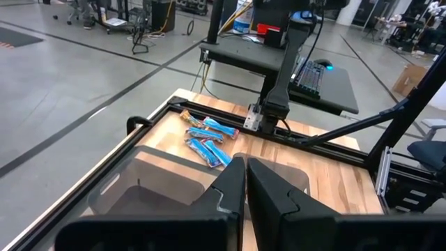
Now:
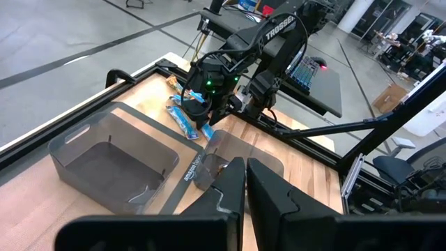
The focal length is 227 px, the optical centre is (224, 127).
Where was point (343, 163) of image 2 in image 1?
[370, 160]
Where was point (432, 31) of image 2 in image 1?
[437, 3]
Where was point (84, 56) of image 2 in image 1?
[104, 108]
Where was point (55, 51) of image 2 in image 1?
[78, 108]
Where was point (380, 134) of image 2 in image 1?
[400, 123]
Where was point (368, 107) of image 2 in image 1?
[389, 93]
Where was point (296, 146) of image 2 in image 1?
[318, 152]
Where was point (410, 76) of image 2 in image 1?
[427, 52]
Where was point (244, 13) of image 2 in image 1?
[240, 36]
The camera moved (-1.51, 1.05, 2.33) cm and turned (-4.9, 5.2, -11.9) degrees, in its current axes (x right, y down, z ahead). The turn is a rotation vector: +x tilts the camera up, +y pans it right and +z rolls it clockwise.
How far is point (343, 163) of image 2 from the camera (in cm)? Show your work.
Same point in image 1: (370, 160)
Lens distortion: small
Corrected for the turn = (370, 160) rotated by (4.9, -5.2, 11.9) degrees = (334, 165)
Parallax in x = 334 - 343 = -9 px, too small to triangulate
Depth ~ 75.4 cm
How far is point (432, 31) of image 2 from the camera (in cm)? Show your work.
Same point in image 1: (437, 3)
Lens distortion: small
Corrected for the turn = (437, 3) rotated by (4.9, -5.2, 11.9) degrees = (430, 32)
Parallax in x = 430 - 432 = -2 px, too small to triangulate
Depth ~ 454.4 cm
